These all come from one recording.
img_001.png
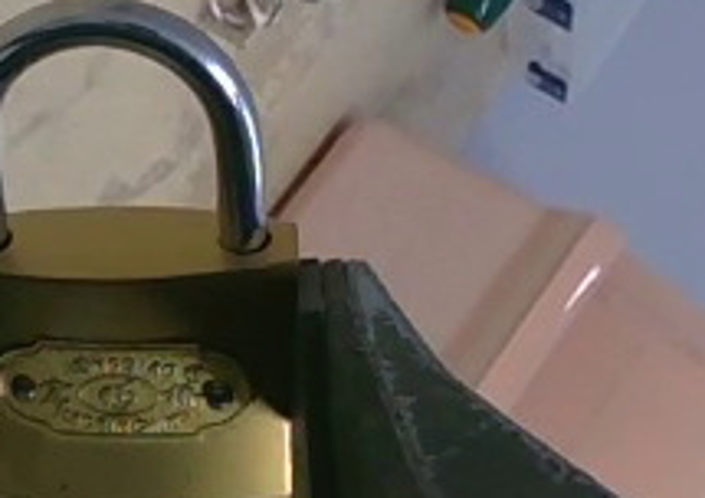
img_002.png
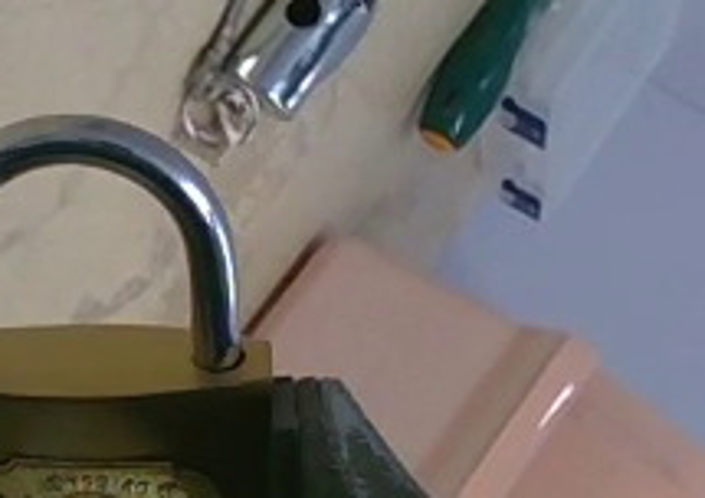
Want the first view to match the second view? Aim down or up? up
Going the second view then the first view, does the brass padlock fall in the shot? no
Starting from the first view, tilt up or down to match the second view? up
